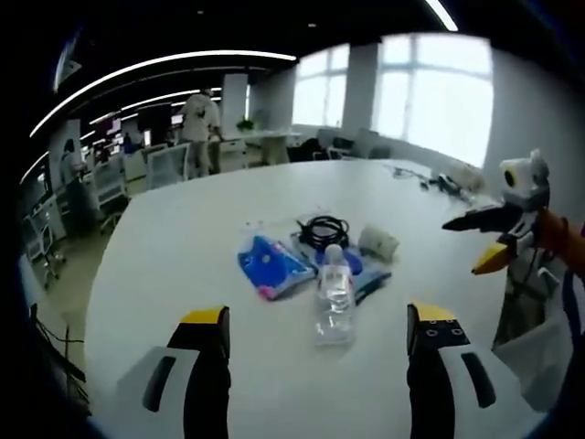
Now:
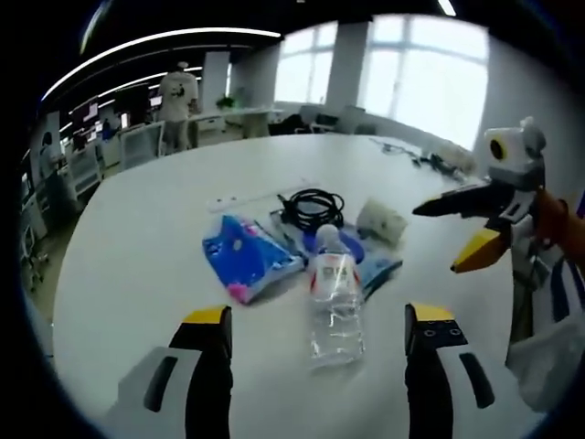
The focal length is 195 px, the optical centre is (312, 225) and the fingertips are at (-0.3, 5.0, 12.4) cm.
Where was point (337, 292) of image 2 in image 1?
[335, 292]
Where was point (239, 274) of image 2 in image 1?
[267, 279]
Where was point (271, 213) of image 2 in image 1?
[292, 235]
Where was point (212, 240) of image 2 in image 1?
[245, 254]
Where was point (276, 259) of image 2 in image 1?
[295, 268]
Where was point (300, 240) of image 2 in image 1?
[313, 256]
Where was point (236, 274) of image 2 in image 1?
[265, 279]
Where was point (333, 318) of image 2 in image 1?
[332, 311]
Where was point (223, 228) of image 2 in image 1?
[254, 245]
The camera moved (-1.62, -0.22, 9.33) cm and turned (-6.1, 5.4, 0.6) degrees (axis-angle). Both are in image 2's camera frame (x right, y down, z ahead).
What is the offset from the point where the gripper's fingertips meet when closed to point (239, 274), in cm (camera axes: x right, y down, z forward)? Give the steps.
Match in image 1: (267, 279)
Lens distortion: small
Without the rotation = (267, 279) rotated by (6.1, -5.4, -0.6) degrees = (249, 259)
Disparity in y = 259 − 274 = -15 px
Pixels from centre = 259 − 225 = 34 px
Depth = (focal length × move down − pixels from centre × move ahead) ÷ disparity = (195 × (-0.22) − 34 × 9.33) ÷ (-15) = (-42.9 − 317.22) ÷ (-15) = -360.12 ÷ (-15) = 24.0 cm
Right of the camera ≈ -9.7 cm
Down from the camera ≈ 6.6 cm
From the fingertips = (right, down, depth) − fingertips = (-9.7, 6.6, 24.0) − (-0.3, 5.0, 12.4) = (-9.4, 1.6, 11.6) cm
Is that point where the fingertips would close? no
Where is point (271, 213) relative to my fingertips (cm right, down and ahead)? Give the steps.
Match in image 1: (292, 235)
Lens distortion: small
Without the rotation = (292, 235) rotated by (6.1, -5.4, -0.6) degrees = (273, 215)
Disparity in x = 273 − 271 = 2 px, too small to triangulate
Depth by eye ≈ 33.2 cm
Right of the camera = (x − centre x) × depth ÷ focal length = (271 − 312) × 33.2 ÷ 195 = -7.0 cm
Down from the camera = (y − centre y) × depth ÷ focal length = (213 − 225) × 33.2 ÷ 195 = -2.0 cm
From the fingertips = (right, down, depth) − fingertips = (-7.0, -2.0, 33.2) − (-0.3, 5.0, 12.4) = (-6.7, -7.0, 20.8) cm
Is that point where the fingertips would close? no
